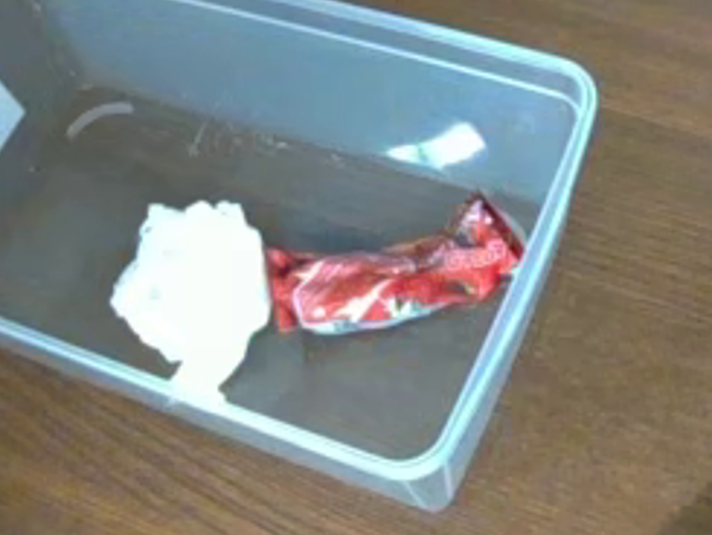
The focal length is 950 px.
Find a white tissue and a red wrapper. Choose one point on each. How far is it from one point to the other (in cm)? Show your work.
White tissue: at (190, 300), depth ≈ 44.4 cm
Red wrapper: at (370, 289), depth ≈ 43.1 cm
Offset across the image ≈ 8.6 cm
Depth offset = 44.4 − 43.1 = 1.3 cm
Straight-line distance = √(offset across the image² + depth offset²) = √(8.6² + 1.3²) = 8.7 cm
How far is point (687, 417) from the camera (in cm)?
42.0
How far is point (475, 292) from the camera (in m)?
0.428
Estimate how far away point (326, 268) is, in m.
0.441
